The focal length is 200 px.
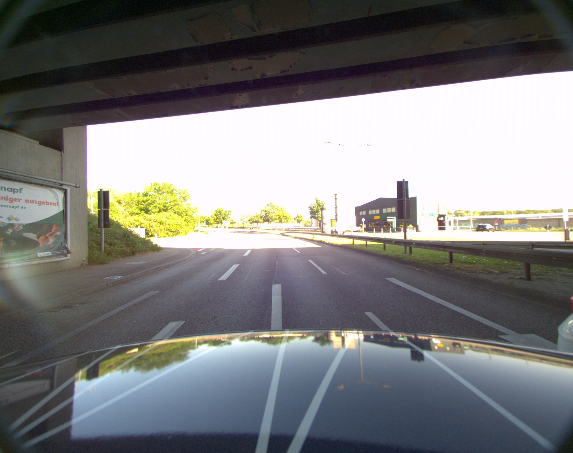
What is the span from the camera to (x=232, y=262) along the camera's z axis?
34.1 feet

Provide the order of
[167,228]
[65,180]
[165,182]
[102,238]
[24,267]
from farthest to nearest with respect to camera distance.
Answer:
[165,182], [167,228], [102,238], [65,180], [24,267]

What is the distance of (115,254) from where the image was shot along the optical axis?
10465 millimetres

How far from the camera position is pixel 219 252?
50.4 ft

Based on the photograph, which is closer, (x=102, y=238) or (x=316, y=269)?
(x=316, y=269)

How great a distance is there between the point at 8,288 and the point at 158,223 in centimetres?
4162

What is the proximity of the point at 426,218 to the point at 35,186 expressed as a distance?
169 ft

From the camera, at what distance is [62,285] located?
6036 mm

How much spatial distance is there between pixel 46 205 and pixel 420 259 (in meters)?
14.3

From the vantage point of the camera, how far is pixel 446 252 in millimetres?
6442

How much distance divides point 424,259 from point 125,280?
1121 cm

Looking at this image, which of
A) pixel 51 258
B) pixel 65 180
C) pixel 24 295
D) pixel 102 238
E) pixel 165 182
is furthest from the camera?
pixel 165 182

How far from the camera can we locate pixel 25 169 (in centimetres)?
651

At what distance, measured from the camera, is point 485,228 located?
3755cm

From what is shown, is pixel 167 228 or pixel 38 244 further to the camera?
pixel 167 228

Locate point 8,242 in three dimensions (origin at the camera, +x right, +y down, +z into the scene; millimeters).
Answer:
(-8312, 397, 5985)

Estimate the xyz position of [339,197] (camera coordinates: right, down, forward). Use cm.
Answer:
(617, -372, 2409)

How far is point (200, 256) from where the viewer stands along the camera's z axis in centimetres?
1394

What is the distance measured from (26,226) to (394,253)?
14.0 meters

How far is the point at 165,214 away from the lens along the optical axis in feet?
147

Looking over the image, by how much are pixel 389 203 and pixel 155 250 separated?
47.1 metres

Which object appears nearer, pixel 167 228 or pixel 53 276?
pixel 53 276

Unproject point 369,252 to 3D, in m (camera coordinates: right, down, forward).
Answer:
(4.46, 1.26, 10.93)
